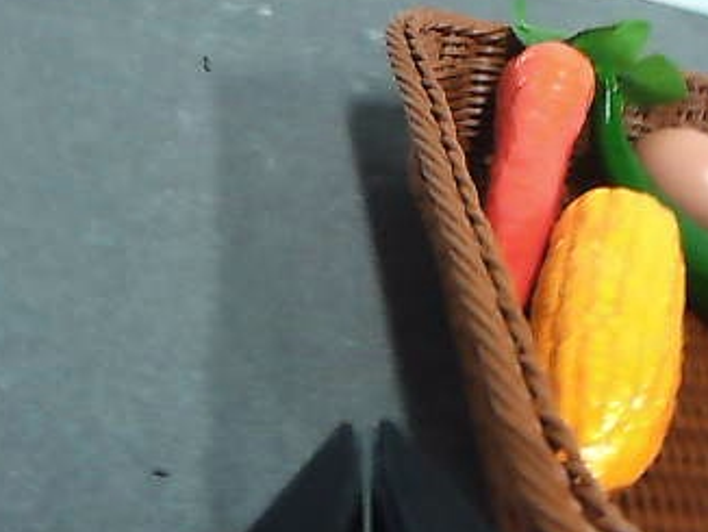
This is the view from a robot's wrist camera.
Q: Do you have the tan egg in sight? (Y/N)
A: Y
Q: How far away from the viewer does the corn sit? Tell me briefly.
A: Maybe 28.2 cm.
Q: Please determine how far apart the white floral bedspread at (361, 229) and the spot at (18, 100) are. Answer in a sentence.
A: The camera can't see the white floral bedspread from here.
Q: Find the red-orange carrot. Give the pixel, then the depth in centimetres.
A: (539, 146), 37.2 cm
